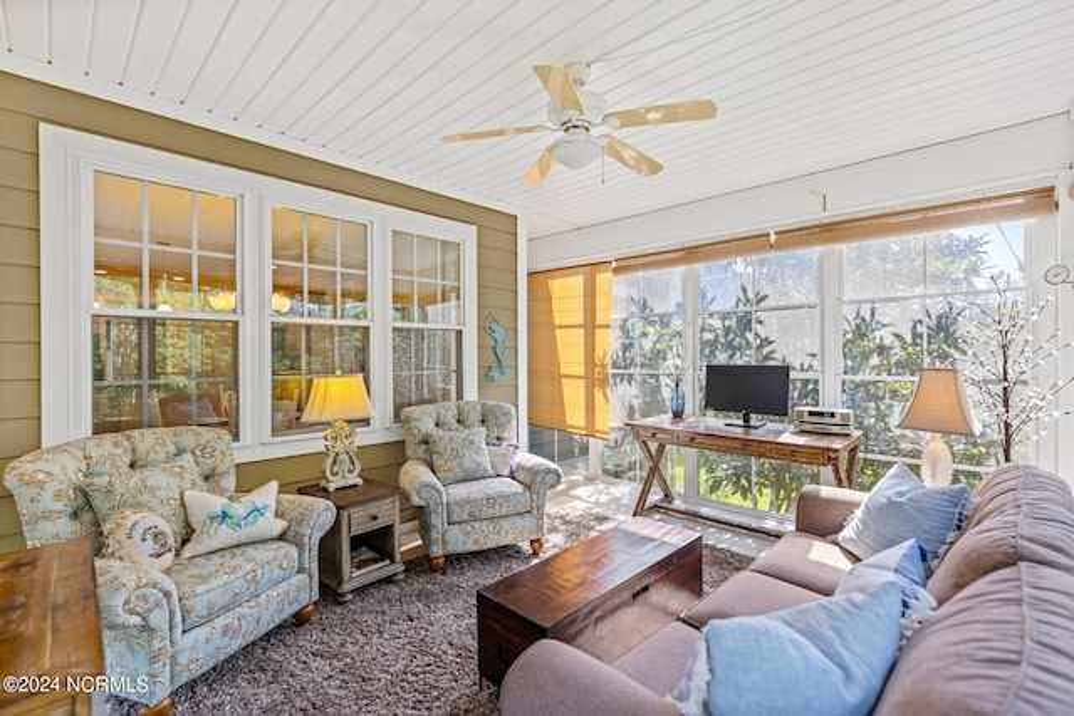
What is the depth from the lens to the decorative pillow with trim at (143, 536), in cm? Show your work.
Opposite edges: (101, 540), (175, 540)
Real size across the line of sight ≈ 30.8 cm
Apparent size = 175 - 101 = 74 px
Focal length ≈ 500 px
Distance from the camera = focal length · real size / apparent size = 500 · 30.8 / 74 = 208.1 cm
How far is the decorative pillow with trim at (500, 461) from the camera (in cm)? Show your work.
Opposite edges: (502, 442), (502, 476)
Real size across the line of sight ≈ 24.8 cm
Apparent size = 476 - 442 = 34 px
Distance from the camera = focal length · real size / apparent size = 500 · 24.8 / 34 = 364.7 cm
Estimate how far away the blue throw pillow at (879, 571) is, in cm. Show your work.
Opposite edges: (835, 591), (926, 591)
Real size across the line of sight ≈ 23.2 cm
Apparent size = 926 - 835 = 91 px
Distance from the camera = focal length · real size / apparent size = 500 · 23.2 / 91 = 127.5 cm
